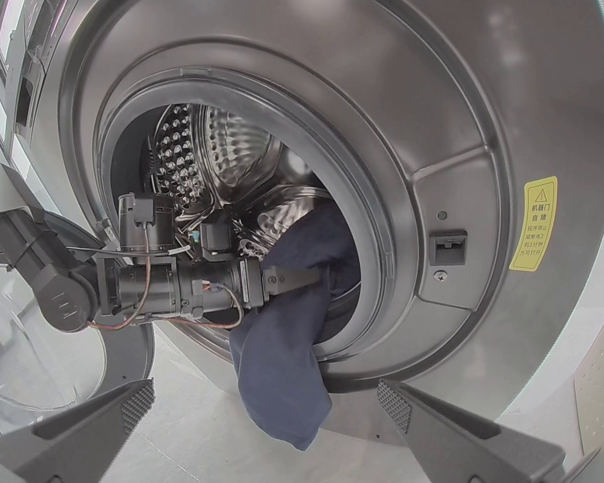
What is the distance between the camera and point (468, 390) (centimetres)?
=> 19.0
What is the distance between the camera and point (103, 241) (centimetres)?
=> 28.3
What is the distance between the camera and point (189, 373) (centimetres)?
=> 66.7
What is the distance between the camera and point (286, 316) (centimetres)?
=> 24.8
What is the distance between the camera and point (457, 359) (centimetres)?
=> 17.3
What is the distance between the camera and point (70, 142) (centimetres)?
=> 18.9
